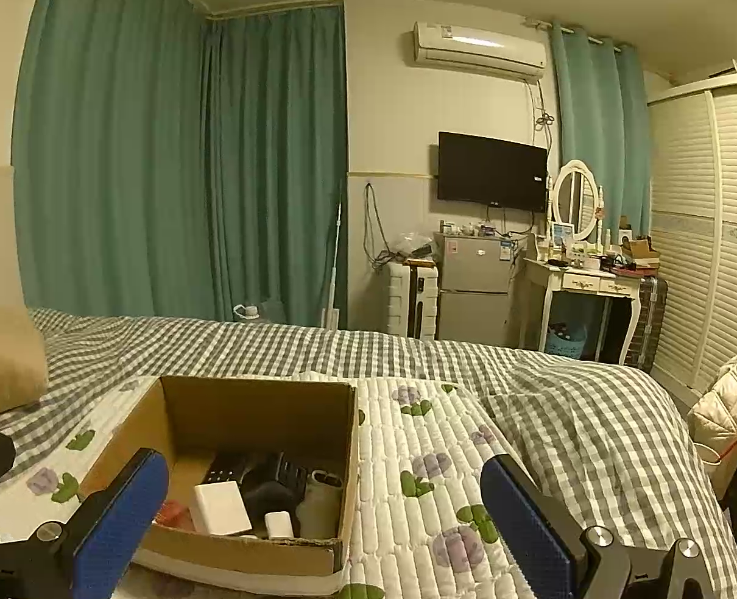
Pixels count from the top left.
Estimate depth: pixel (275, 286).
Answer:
Approx. 99.1in.
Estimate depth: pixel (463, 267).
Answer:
Approx. 80.3in.
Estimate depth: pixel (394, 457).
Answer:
Approx. 16.1in.
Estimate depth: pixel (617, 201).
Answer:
Approx. 86.5in.
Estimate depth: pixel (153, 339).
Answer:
Approx. 25.8in.
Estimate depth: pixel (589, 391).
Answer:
Approx. 14.4in.
